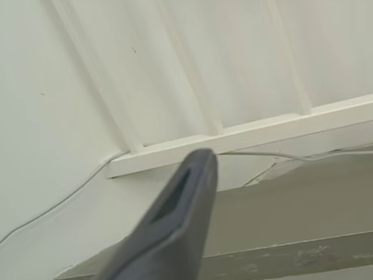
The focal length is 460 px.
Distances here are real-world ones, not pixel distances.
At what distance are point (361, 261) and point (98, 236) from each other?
589 millimetres

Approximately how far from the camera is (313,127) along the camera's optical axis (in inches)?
32.55

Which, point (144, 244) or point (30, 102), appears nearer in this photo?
point (144, 244)

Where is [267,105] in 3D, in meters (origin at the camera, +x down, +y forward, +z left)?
(-0.088, 1.129, -0.205)

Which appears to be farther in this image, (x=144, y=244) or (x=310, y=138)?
(x=310, y=138)

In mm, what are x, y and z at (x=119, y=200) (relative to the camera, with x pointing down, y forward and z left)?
(137, 1081, 142)

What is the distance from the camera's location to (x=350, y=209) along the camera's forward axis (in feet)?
2.679

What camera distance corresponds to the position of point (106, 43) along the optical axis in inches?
39.32

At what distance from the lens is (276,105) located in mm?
1119

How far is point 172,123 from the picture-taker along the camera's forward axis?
1087 mm

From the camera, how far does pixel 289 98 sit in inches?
43.25

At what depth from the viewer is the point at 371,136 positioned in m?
1.008

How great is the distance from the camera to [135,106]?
1.048 m

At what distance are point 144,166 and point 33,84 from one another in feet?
0.883

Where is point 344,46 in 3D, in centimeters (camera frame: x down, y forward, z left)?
(-21.6, 99.3, -36.4)

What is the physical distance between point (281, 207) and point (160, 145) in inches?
11.43

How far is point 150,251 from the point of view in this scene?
0.276 feet

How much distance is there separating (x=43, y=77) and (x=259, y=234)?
527 mm

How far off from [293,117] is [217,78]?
30.5 cm

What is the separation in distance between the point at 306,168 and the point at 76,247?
0.540 m
